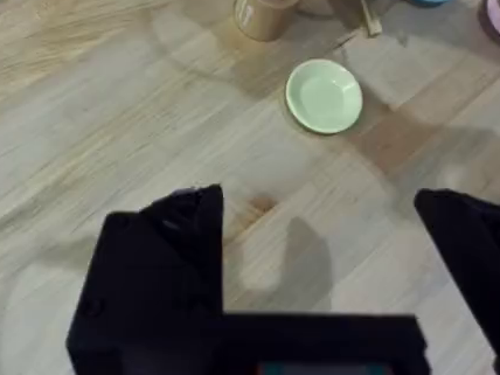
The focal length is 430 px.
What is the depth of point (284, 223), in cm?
39.7
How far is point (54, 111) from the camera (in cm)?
38.8
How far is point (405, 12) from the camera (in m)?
0.48
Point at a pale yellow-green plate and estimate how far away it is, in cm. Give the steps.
Position in the image: (323, 90)
Edges: (286, 96), (361, 96)
Span in pixels = 361 - 286 = 75 px
Physical span ≈ 7.8 cm
Depth = focal length * physical span / span in pixels = 430 * 7.8 / 75 = 44.7 cm
